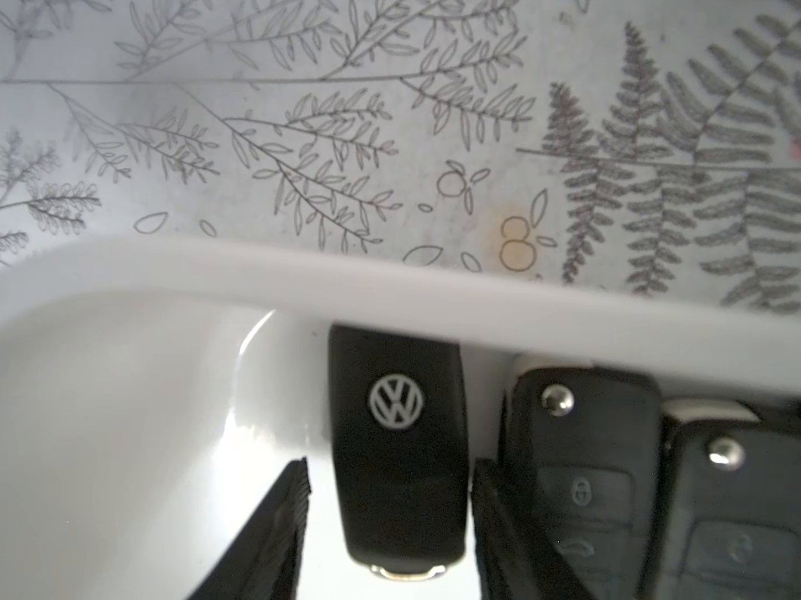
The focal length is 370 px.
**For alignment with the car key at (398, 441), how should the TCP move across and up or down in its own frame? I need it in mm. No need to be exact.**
2mm to the right / 14mm up

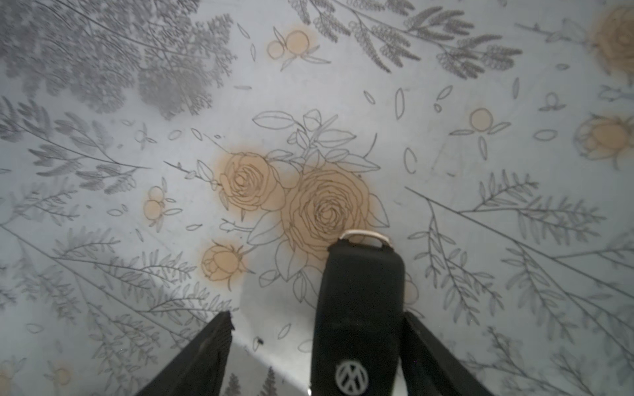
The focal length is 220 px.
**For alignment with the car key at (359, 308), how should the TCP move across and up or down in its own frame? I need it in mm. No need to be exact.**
16mm to the right / 20mm up

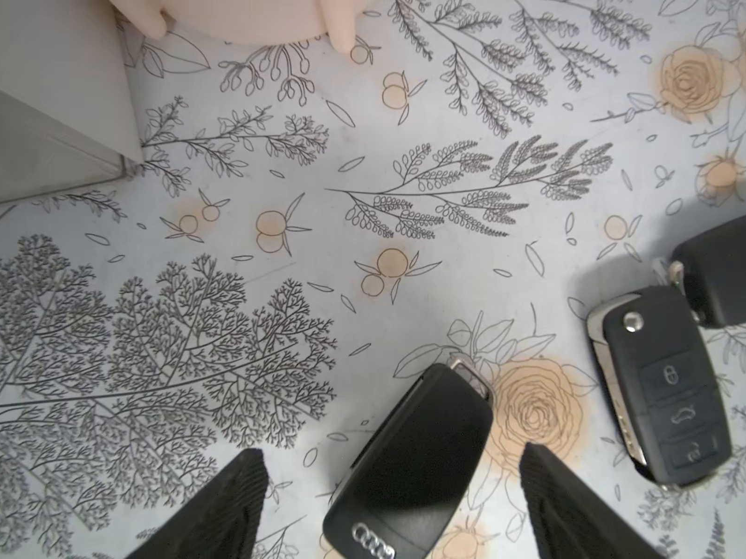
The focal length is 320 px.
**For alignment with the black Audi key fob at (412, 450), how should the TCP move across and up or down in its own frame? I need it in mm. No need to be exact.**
7mm to the right / 0mm up

